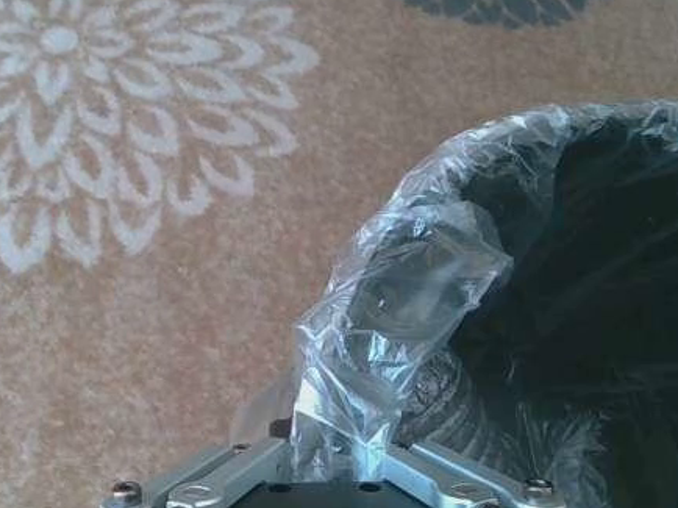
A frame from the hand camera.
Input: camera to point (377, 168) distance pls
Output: 21.3 in.
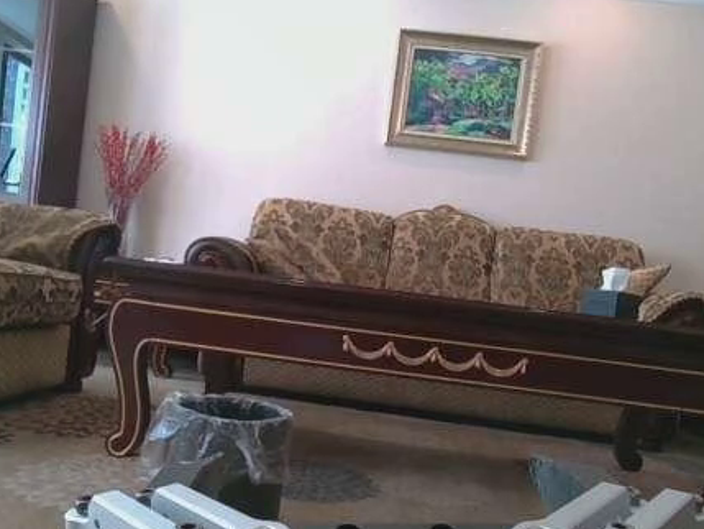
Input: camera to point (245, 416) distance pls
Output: 48.7 in.
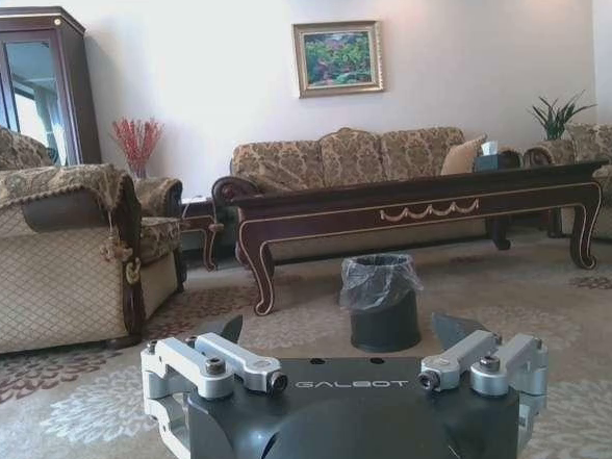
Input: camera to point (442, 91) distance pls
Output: 152.3 in.
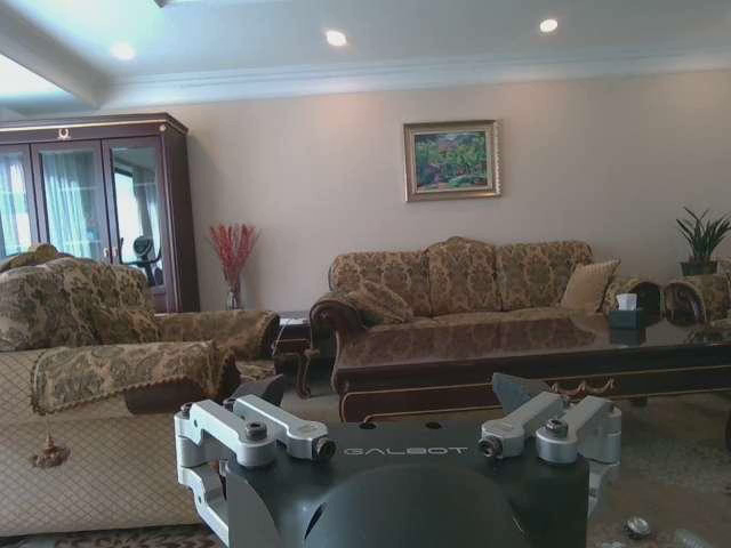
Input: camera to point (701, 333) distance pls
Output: 74.1 in.
